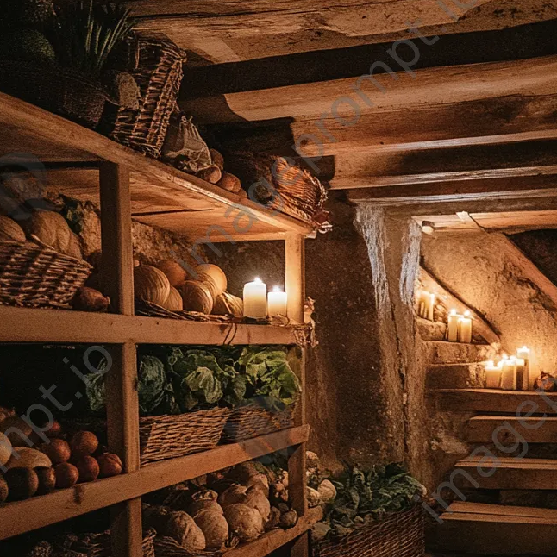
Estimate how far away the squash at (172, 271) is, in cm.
293.0
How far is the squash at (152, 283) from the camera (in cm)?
257.6
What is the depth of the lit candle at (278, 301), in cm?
349.4
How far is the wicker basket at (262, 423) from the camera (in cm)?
322.2
